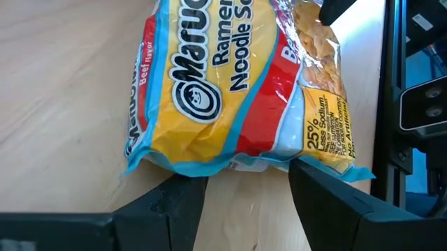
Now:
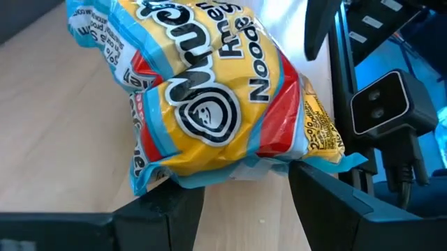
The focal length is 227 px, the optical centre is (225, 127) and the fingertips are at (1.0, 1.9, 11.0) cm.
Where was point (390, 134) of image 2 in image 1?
[441, 136]
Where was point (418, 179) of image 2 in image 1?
out of view
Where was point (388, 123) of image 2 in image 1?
[442, 124]
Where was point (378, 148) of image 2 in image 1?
[420, 149]
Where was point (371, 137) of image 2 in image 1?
[418, 136]
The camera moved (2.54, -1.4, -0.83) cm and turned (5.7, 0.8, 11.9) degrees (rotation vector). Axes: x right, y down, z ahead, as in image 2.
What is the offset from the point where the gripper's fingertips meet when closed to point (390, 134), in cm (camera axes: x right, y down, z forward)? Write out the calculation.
Same point in image 1: (441, 136)
Lens distortion: small
With the camera's turn undone = (441, 136) rotated by (-5.7, -0.8, -11.9) degrees = (434, 114)
Disparity in x = 434 - 390 = 44 px
Pixels from centre = 434 - 225 = 209 px
Depth = (focal length × move right - pixels from centre × move ahead) / disparity = (227 × 2.54 - 209 × (-0.83)) / 44 = (576.58 - (-173.47)) / 44 = 750.05 / 44 = 17.0 cm
Right of the camera ≈ 12.6 cm
Down from the camera ≈ 0.5 cm
Offset = (right, down, depth) - fingertips = (12.6, 0.5, 17.0) - (1.0, 1.9, 11.0) = (11.6, -1.4, 6.0) cm
Would the fingertips close on that exact spot? no
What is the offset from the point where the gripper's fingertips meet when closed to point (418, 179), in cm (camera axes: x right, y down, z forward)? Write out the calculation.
Same point in image 1: out of view, so can't triangulate
Depth ≈ 14.0 cm
Right of the camera ≈ 12.1 cm
Down from the camera ≈ 3.2 cm
Offset = (right, down, depth) - fingertips = (12.1, 3.2, 14.0) - (1.0, 1.9, 11.0) = (11.1, 1.3, 3.0) cm
Would the fingertips close on that exact spot? no
